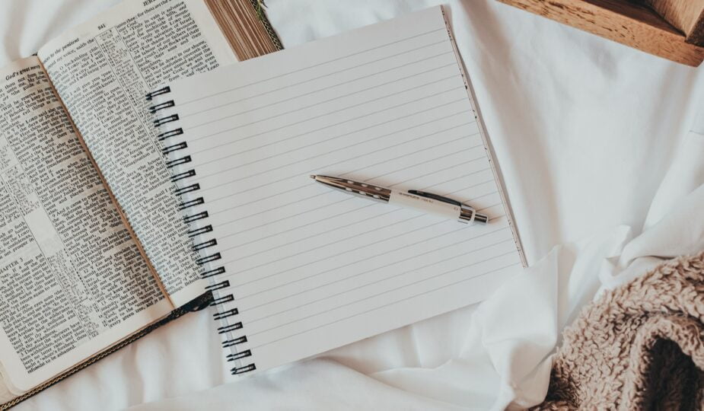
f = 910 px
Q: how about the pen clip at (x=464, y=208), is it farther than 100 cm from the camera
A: no
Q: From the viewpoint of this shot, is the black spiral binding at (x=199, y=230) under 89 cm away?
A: yes
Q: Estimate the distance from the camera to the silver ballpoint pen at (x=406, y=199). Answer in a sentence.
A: Along the camera's viewing axis, the silver ballpoint pen at (x=406, y=199) is 68.1 cm out.
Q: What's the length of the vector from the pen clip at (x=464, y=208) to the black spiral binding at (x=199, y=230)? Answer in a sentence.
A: distance from the pen clip at (x=464, y=208) to the black spiral binding at (x=199, y=230) is roughly 20.0 cm
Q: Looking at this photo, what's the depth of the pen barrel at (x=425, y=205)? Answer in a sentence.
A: The estimated depth of the pen barrel at (x=425, y=205) from the camera is 68.1 cm.
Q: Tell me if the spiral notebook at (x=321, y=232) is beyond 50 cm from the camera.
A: yes
